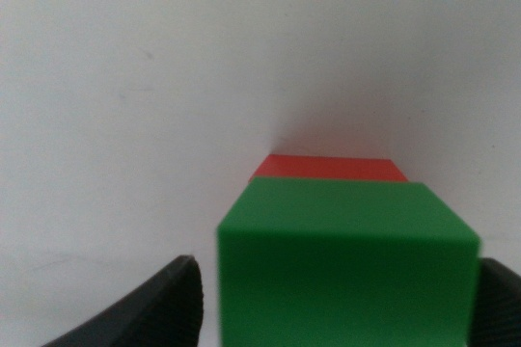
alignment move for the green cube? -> Shift it 0.1 inches right and 0.8 inches up.
